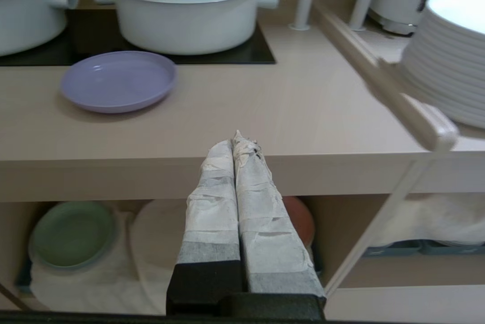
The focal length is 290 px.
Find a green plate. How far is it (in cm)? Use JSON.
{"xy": [74, 232], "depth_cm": 77.1}
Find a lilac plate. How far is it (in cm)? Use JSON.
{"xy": [116, 82], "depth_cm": 51.5}
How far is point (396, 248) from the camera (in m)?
0.779
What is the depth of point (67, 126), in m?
0.426
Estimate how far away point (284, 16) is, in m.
0.780
